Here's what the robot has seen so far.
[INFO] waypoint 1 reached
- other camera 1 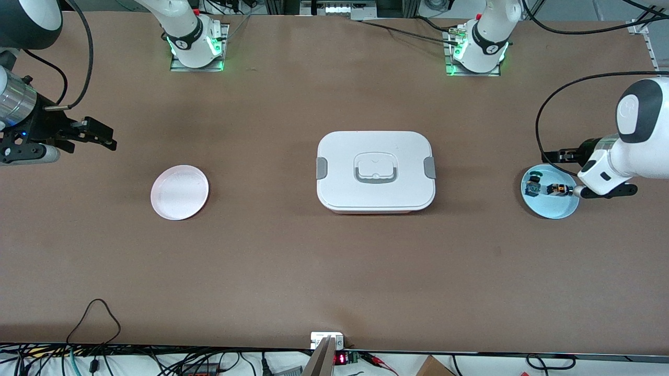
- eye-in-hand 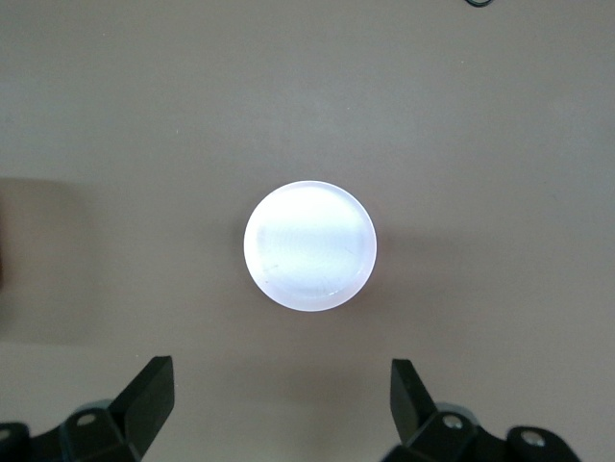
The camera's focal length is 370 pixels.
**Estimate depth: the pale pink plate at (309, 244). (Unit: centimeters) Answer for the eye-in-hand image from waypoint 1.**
53.2 centimetres.

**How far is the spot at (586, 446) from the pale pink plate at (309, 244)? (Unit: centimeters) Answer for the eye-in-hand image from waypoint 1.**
They're about 51.5 centimetres apart.

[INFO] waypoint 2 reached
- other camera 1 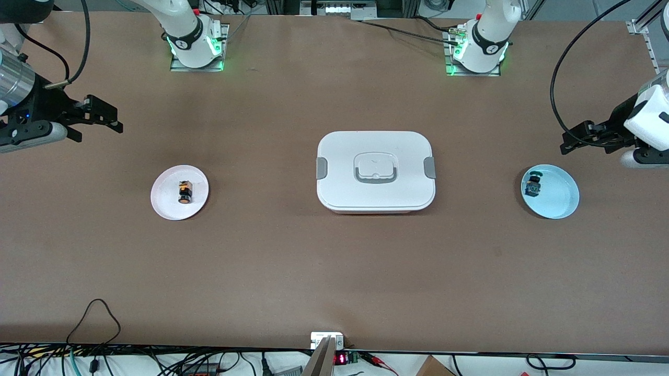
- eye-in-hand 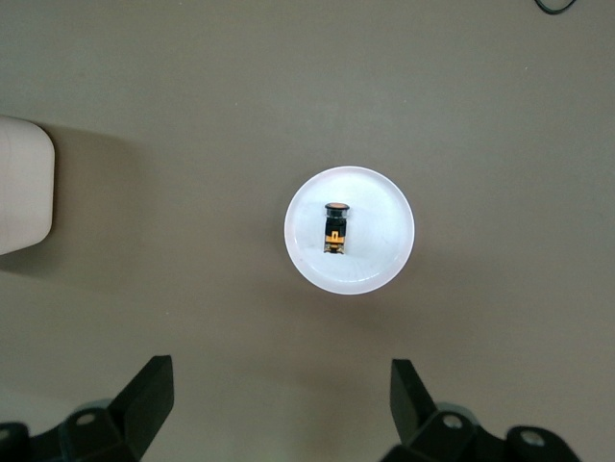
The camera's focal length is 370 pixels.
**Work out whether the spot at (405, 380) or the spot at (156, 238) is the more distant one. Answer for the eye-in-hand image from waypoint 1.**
My answer is the spot at (156, 238).

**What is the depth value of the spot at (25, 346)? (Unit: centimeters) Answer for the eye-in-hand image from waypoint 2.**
The depth is 65.0 centimetres.

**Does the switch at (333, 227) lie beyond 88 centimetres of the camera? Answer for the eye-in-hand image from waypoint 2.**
no

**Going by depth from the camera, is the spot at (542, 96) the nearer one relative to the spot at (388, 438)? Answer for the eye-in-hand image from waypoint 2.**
yes

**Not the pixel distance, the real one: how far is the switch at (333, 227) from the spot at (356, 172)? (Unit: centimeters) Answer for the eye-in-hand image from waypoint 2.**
Roughly 8.4 centimetres in a straight line.

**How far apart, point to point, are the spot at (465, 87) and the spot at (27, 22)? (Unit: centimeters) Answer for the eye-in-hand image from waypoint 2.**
~65.8 centimetres

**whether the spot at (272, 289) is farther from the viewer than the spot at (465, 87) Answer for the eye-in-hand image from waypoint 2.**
yes

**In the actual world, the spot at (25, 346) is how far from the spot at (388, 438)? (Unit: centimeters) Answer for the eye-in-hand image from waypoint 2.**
That's roughly 64.3 centimetres.

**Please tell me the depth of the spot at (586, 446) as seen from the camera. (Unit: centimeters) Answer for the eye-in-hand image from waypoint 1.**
Depth: 55.6 centimetres.

